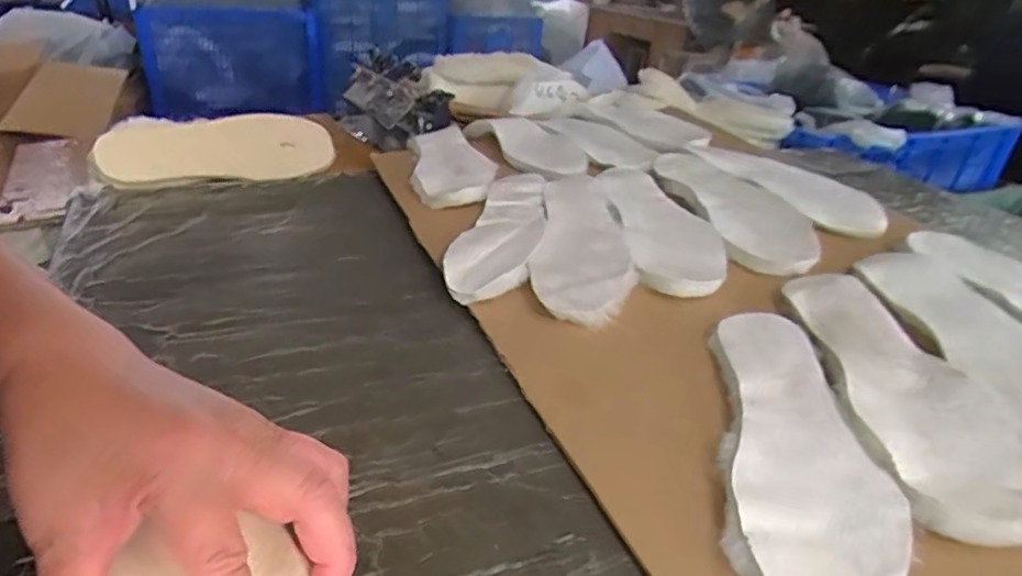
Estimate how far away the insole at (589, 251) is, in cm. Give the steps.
Edges: (584, 175), (584, 326)
Physical span: about 15.7 cm
Span in the image = 326 - 175 = 151 px
Focal length: about 640 px
Distance = focal length * physical span / span in the image = 640 * 15.7 / 151 = 66.5 cm
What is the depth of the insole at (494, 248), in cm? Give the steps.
Edges: (544, 178), (458, 302)
Physical span: about 16.2 cm
Span in the image = sqrt((544 - 458)^2 + (302 - 178)^2) = 151 px
Distance = focal length * physical span / span in the image = 640 * 16.2 / 151 = 68.7 cm
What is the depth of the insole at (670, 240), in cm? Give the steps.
Edges: (641, 170), (697, 297)
Physical span: about 15.2 cm
Span in the image = sqrt((697 - 641)^2 + (297 - 170)^2) = 139 px
Distance = focal length * physical span / span in the image = 640 * 15.2 / 139 = 70.0 cm
